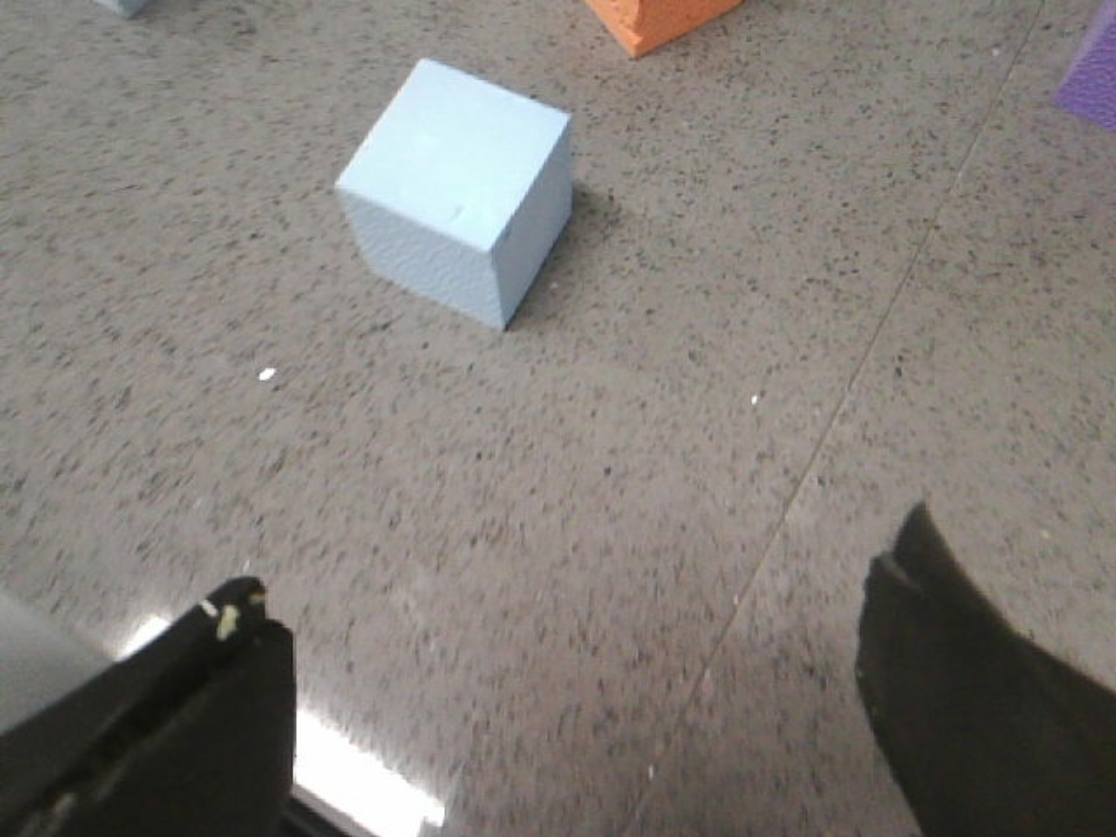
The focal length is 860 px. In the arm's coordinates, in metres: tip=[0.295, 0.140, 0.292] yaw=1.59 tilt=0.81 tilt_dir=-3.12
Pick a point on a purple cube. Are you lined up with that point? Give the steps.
Purple cube: at (1087, 95)
Spot straight below the gripper: (578, 743)
Gap right in the image ≈ 0.218 m
Gap up in the image ≈ 0.247 m
Image right, in the arm's axes = (cos(yaw), sin(yaw)) = (cos(1.59), sin(1.59)) = (-0.019, 1.000)
Image up, in the arm's axes = (-sin(yaw), cos(yaw)) = (-1.000, -0.019)
Move = gap right * image right + gap up * image up = 0.218 * (-0.019, 1.000) + 0.247 * (-1.000, -0.019) = (-0.251, 0.213) m
New position = tip + move = (0.295, 0.140) + (-0.251, 0.213) = (0.044, 0.353) m
Distance to move = sqrt((-0.251)^2 + 0.213^2) = 0.329 m
Lined up (within 0.02 m)? 0.329 >= 0.02, so no
